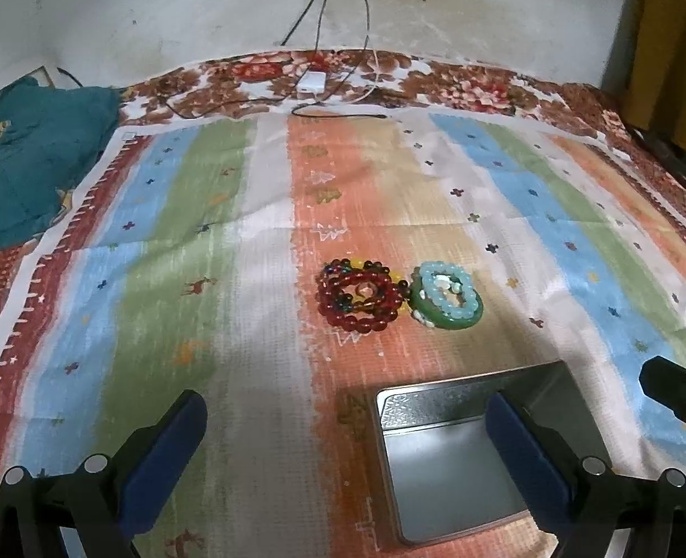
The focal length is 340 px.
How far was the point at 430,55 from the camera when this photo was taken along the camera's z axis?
2.996 ft

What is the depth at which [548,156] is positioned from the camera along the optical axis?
0.63 meters

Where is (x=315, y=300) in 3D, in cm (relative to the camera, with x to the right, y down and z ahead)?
(-2.5, 2.0, 31.9)

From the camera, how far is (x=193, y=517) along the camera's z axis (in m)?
0.17

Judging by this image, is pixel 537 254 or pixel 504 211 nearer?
pixel 537 254

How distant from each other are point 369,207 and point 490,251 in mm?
160

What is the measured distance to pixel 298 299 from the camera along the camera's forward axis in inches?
12.52

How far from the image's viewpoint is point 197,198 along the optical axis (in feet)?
1.44

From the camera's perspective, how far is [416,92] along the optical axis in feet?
2.59

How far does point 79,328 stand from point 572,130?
1.23m

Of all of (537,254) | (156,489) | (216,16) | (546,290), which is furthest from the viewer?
(216,16)

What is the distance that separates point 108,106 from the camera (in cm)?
62.9

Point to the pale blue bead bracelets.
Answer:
(447, 288)

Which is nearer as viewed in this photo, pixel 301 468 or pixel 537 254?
pixel 301 468

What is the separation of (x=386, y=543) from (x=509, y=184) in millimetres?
516

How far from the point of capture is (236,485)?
190 millimetres

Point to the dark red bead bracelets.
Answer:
[360, 296]

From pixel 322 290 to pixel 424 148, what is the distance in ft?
1.27

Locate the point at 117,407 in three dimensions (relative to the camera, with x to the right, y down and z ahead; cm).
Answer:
(-18.7, 10.3, 22.2)
